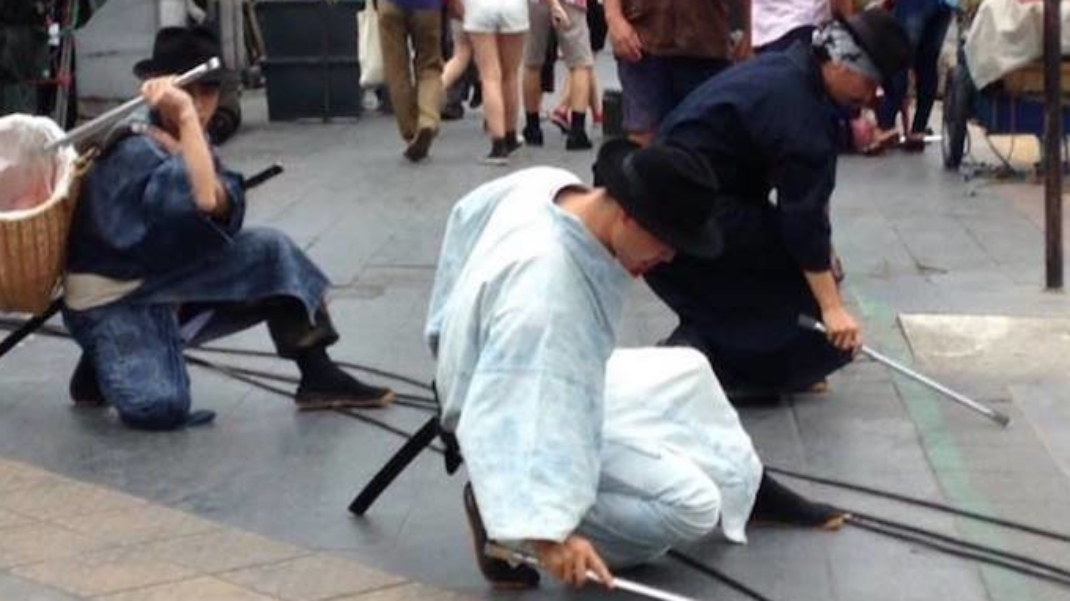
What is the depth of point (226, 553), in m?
5.320
